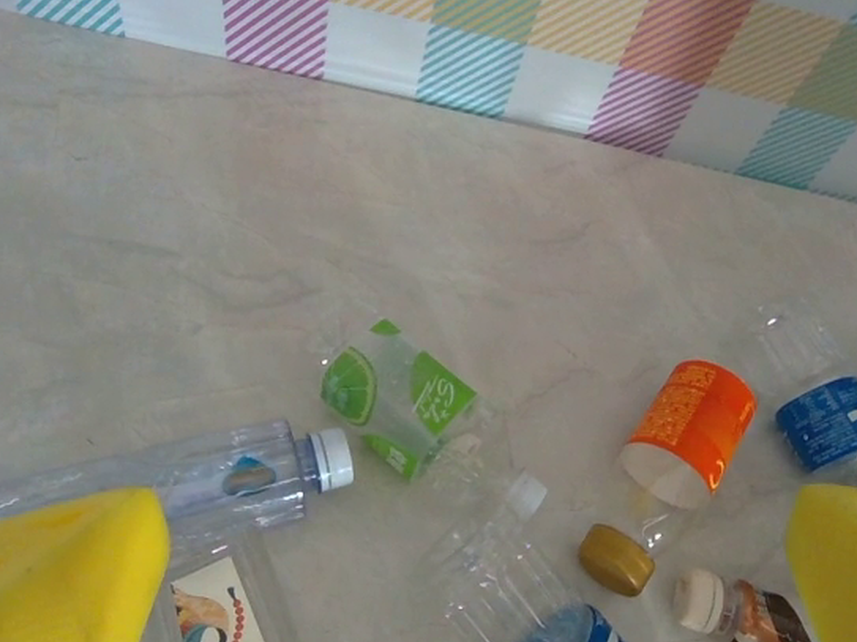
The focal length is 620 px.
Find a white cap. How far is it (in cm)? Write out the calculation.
Pixel: (698, 598)
Edges: (691, 630), (706, 570)
Span in pixels = sqrt((706 - 691)^2 + (630 - 570)^2) = 62 px
Real span ≈ 3.3 cm
Depth = focal length * real span / span in pixels = 620 * 3.3 / 62 = 33.0 cm
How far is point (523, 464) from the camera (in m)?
0.398
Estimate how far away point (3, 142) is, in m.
0.451
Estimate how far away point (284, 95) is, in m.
0.554
